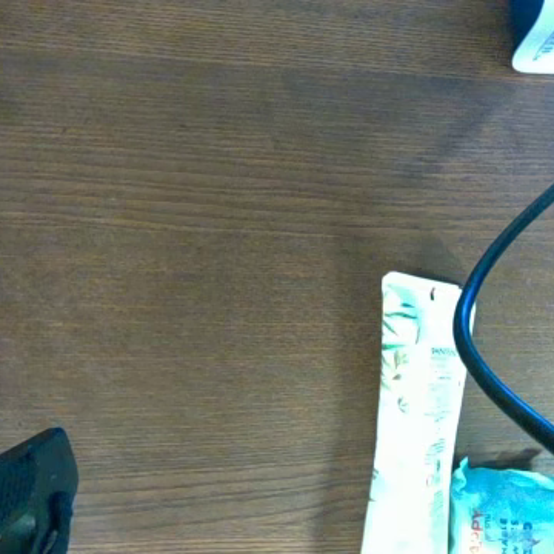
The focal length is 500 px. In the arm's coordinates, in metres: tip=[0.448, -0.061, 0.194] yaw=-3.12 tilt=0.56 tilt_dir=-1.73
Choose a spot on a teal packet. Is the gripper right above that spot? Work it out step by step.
Teal packet: at (513, 516)
Spot straight below the gripper: (283, 368)
Error right in the picture ≈ 0.127 m
Error up in the picture ≈ -0.079 m
Picture right, in the arm's axes = (cos(yaw), sin(yaw)) = (cos(-3.12), sin(-3.12)) = (-1.000, -0.022)
Picture up, in the arm's axes = (-sin(yaw), cos(yaw)) = (0.022, -1.000)
Move = error right × picture right + error up × picture up = 0.127 × (-1.000, -0.022) + (-0.079) × (0.022, -1.000) = (-0.129, 0.076) m
Goal = tip + move = (0.448, -0.061) + (-0.129, 0.076) = (0.319, 0.015) m
Distance to move = √((-0.129)² + 0.076²) = 0.150 m
Lined up (within 0.02 m)? 0.150 ≥ 0.02, so no
